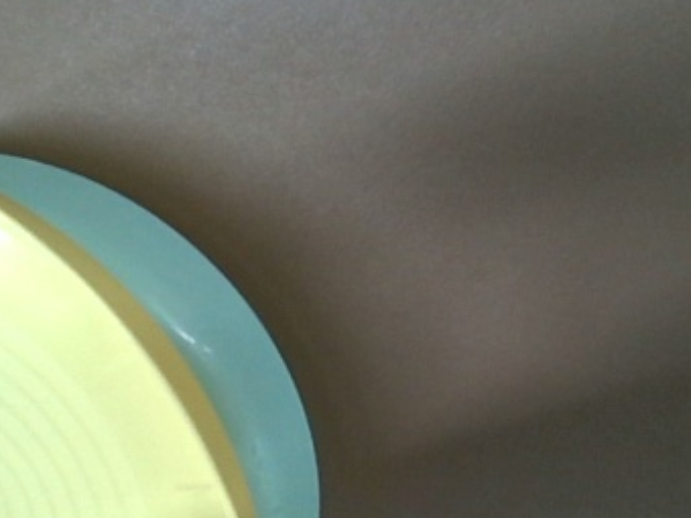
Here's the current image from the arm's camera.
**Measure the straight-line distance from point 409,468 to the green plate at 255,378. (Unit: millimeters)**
50

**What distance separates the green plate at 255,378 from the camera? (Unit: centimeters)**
18.9

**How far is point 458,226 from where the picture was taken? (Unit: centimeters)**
18.9

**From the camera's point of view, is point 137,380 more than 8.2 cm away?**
yes

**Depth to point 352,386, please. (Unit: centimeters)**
20.3

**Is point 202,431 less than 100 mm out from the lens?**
no

